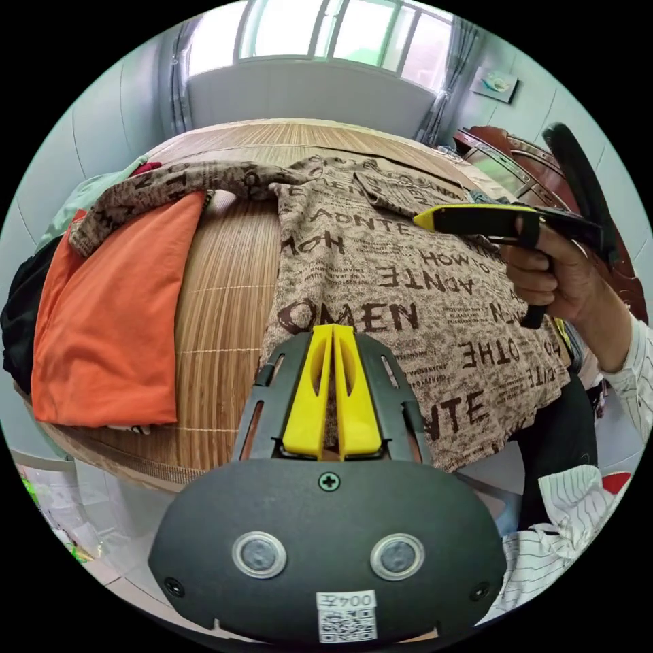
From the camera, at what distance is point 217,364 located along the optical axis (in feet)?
0.516

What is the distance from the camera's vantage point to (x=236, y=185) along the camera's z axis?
0.774ft

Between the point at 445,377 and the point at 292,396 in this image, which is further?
the point at 445,377

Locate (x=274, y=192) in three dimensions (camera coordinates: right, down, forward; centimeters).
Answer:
(-9.1, -22.6, 25.4)

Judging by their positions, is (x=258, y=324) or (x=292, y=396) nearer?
(x=292, y=396)

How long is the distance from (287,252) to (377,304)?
123 millimetres

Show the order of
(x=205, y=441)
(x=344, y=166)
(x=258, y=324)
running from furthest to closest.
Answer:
(x=344, y=166)
(x=258, y=324)
(x=205, y=441)

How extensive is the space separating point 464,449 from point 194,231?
45.4 cm

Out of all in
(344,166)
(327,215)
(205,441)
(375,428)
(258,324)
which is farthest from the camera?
(344,166)

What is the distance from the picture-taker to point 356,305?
204 mm

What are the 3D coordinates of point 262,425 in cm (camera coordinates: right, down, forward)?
(-2.6, 3.5, 6.5)

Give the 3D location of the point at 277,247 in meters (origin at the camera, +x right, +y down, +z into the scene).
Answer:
(-0.069, -0.109, 0.228)

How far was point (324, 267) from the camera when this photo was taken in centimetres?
20.1

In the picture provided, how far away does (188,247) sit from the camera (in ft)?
0.625

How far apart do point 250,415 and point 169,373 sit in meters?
0.129

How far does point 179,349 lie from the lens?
0.155m

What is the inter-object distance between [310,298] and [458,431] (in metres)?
0.211

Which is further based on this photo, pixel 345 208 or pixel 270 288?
pixel 345 208

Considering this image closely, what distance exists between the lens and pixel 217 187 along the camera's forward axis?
0.732 feet

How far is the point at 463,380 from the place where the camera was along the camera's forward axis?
0.625 ft

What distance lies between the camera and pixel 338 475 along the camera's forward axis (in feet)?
0.156

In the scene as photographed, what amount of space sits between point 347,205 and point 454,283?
0.225 m

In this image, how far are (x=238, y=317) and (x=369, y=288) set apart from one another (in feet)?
0.489
